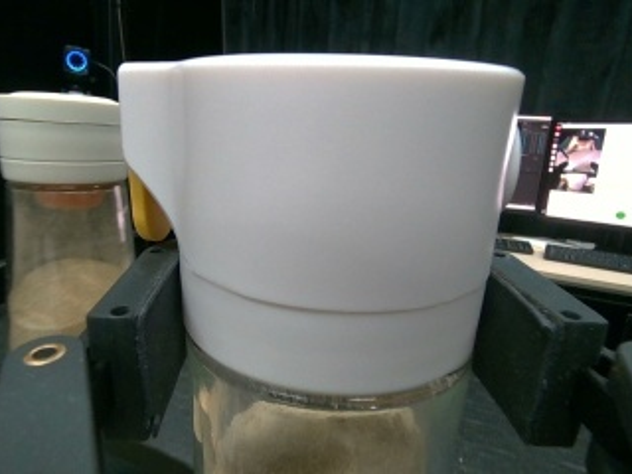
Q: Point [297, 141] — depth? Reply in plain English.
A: I'd say 5.6 cm.
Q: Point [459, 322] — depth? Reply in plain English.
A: I'd say 7.4 cm.
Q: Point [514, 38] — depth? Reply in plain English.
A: I'd say 165.2 cm.
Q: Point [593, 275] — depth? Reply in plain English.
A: I'd say 114.5 cm.
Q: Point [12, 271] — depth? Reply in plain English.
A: I'd say 17.8 cm.
